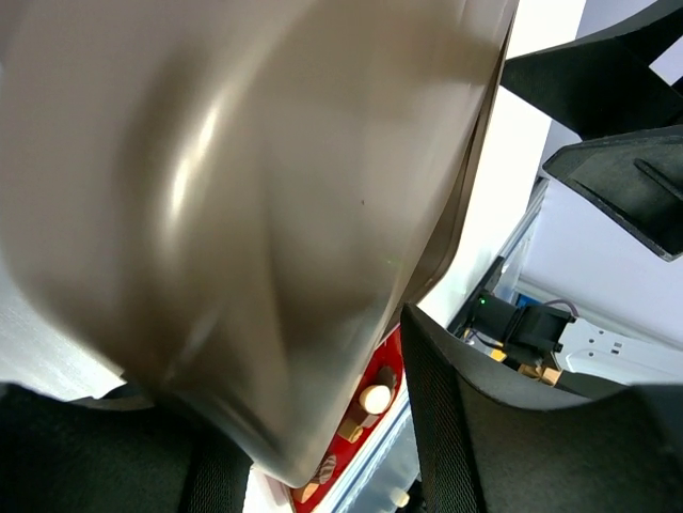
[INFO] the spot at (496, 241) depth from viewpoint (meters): 0.639
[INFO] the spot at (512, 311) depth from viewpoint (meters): 0.630
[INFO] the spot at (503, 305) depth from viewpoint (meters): 0.639
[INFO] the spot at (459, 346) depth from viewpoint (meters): 0.099
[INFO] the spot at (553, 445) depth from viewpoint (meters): 0.048
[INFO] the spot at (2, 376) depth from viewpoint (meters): 0.130
